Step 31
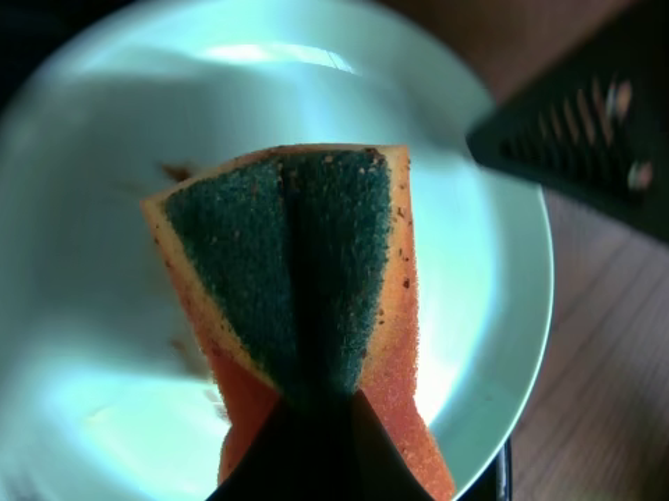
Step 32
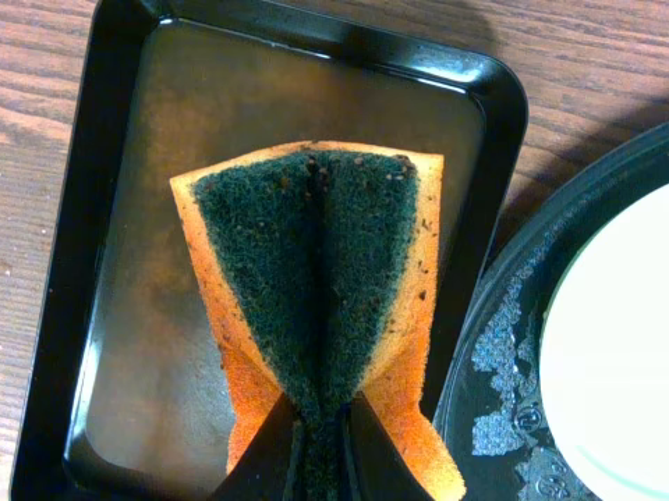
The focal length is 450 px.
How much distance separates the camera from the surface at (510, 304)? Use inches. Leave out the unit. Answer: 9.2
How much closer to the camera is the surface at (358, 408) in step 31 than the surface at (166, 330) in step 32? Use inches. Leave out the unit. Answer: 6.3
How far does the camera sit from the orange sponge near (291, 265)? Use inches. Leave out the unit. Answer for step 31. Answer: 3.3
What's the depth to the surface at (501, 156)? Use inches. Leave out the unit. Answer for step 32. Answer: 8.2
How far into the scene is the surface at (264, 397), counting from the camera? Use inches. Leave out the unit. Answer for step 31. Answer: 3.3
